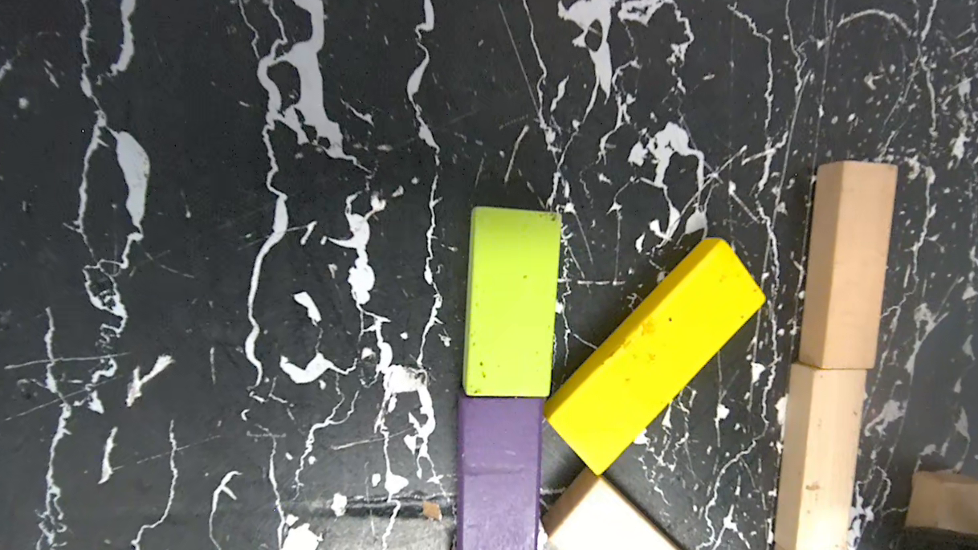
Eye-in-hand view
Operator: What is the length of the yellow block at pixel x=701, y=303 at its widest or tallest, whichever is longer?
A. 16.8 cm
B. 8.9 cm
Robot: B.
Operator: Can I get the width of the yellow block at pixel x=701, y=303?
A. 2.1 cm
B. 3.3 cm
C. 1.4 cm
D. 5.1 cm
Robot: B.
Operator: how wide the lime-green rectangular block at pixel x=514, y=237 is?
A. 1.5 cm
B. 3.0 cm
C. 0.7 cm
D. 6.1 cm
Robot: B.
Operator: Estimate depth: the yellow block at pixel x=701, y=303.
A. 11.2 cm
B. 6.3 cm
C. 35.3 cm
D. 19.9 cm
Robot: D.
